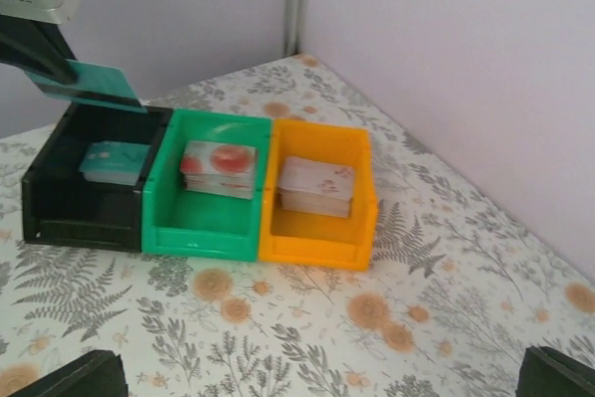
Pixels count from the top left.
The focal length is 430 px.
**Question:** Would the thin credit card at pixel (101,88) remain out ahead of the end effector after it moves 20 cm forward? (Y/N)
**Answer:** Y

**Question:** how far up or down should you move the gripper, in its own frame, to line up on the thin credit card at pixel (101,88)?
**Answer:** Move 1.0 in up.

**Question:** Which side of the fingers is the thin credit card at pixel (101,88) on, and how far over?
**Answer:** Roughly 6.6 in left.

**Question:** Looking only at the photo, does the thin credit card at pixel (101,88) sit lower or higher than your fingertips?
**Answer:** In the photo, the thin credit card at pixel (101,88) appears higher than the fingertips.

